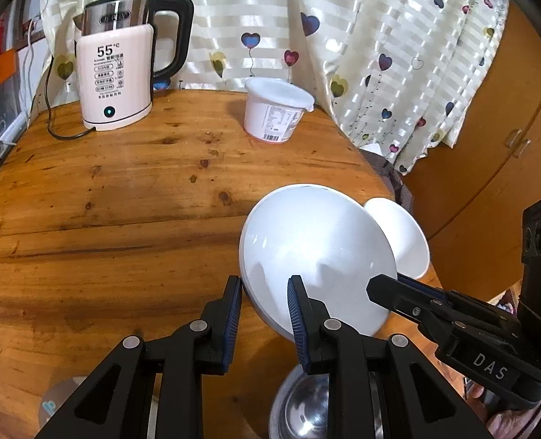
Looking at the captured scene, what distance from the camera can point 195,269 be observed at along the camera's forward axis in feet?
0.672

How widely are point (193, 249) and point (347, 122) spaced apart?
26.14 inches

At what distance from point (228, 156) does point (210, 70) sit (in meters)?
0.294

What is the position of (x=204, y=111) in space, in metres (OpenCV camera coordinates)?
(-0.127, -0.211, 0.386)

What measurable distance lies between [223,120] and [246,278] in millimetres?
349

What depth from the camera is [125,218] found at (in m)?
0.211

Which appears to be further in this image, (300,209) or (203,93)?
(203,93)

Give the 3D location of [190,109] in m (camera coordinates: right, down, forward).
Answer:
(-0.155, -0.217, 0.381)

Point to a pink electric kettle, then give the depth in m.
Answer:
(117, 76), 0.229 m

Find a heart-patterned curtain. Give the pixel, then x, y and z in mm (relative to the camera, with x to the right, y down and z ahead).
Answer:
(391, 54), at (417, -564, 524)

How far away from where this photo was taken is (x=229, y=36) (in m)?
0.395

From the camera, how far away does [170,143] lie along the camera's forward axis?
0.304m

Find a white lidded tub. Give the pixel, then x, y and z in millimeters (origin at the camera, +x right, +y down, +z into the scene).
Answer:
(276, 112), at (11, -164, 317)

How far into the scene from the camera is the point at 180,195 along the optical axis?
25.1 cm

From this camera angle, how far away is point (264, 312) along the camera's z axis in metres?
0.114

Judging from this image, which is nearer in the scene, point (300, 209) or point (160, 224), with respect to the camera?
point (300, 209)

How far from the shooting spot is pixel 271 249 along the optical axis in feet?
0.480

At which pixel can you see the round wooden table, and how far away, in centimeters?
(117, 207), 21.5 centimeters

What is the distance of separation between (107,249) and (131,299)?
62 mm

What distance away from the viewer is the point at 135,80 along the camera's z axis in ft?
0.855

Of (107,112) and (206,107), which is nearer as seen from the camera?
(107,112)
